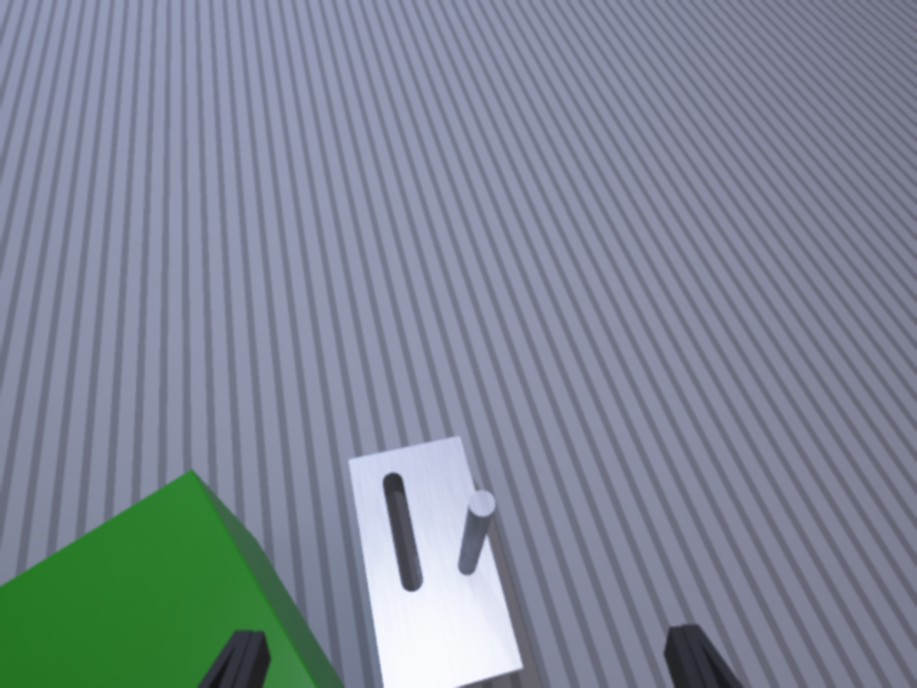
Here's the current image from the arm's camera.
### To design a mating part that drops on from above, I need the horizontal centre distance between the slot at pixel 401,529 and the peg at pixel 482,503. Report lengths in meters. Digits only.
0.026

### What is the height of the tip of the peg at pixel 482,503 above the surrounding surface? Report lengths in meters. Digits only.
0.068

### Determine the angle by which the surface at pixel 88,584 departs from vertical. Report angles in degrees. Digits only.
90

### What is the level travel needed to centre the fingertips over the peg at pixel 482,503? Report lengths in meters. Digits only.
0.034

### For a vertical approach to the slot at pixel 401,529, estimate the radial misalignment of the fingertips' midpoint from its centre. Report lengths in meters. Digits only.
0.049

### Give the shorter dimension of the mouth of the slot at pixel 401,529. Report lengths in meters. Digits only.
0.008

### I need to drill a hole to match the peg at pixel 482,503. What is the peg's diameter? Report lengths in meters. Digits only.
0.007

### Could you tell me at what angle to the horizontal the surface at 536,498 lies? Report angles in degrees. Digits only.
0

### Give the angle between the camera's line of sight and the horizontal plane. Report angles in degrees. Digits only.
57

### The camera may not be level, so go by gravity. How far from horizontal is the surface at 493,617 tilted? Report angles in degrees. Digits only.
0

